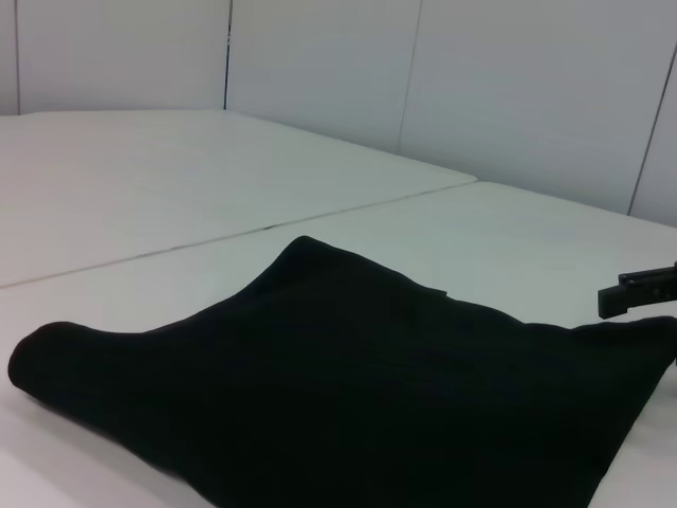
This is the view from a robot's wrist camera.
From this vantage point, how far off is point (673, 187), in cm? 83.5
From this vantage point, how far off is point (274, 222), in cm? 62.3
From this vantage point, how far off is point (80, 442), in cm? 28.8
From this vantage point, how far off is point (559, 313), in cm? 49.7
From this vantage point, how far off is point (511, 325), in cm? 45.0
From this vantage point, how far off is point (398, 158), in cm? 100.5
